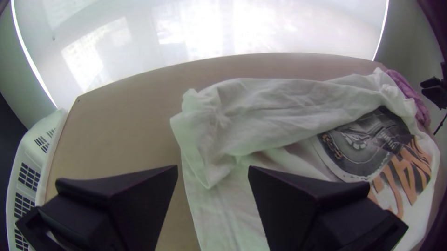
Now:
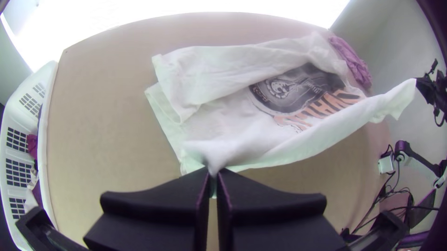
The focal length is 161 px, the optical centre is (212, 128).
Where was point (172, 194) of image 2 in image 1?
on the gripper
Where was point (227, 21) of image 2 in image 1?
[284, 65]
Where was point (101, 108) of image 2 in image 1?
hidden
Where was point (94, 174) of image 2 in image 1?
out of view
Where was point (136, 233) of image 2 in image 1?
on the gripper
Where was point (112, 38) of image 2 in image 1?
[128, 90]
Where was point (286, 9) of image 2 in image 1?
[334, 45]
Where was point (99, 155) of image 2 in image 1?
out of view
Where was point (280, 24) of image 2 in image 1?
[342, 65]
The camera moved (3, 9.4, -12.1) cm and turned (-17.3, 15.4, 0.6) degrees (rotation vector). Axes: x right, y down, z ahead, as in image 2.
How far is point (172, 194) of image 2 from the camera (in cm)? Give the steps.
Match in image 1: it moves with the camera, so can't triangulate
Estimated depth ≈ 5.6 cm
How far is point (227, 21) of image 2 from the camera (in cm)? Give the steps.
Match in image 1: (284, 65)
Lens distortion: too large to triangulate
Estimated depth ≈ 40.0 cm
